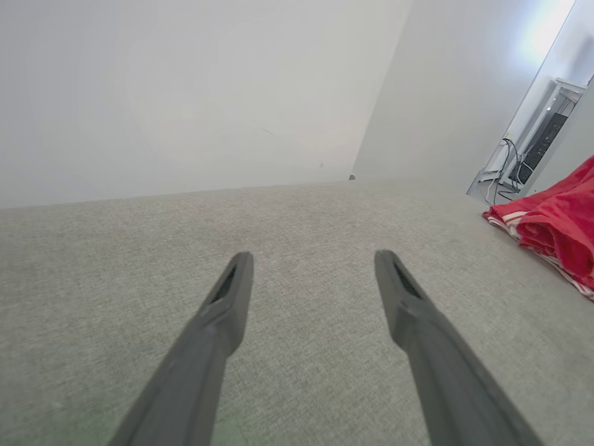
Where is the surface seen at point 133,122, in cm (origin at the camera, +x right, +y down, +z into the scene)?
(-19.6, -12.2, 37.2)

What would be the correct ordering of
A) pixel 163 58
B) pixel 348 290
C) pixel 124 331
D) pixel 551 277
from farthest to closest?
pixel 163 58, pixel 551 277, pixel 348 290, pixel 124 331

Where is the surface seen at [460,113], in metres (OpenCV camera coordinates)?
(0.474, -0.318, 0.833)

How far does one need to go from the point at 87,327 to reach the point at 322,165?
1.711 ft

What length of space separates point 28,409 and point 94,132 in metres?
0.314

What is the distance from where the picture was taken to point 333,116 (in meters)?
0.574

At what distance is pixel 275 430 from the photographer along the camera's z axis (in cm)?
13.1

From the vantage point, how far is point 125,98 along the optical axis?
0.354 m

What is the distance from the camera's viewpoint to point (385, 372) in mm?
161

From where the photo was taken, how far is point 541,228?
0.328m

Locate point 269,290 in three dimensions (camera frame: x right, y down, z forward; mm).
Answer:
(-17, 43, 196)

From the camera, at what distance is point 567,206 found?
0.338 m

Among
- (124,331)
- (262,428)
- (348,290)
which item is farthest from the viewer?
(348,290)

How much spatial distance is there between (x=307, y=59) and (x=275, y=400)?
48.0cm

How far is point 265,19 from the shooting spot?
15.84 inches

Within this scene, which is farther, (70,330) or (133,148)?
(133,148)

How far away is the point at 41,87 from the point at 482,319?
0.447 meters

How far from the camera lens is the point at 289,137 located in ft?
1.754

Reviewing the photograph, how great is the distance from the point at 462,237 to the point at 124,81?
1.342 ft

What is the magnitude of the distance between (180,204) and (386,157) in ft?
1.974

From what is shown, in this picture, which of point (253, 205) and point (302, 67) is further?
point (302, 67)

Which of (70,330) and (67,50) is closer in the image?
(70,330)

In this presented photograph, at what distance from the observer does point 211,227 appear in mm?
249
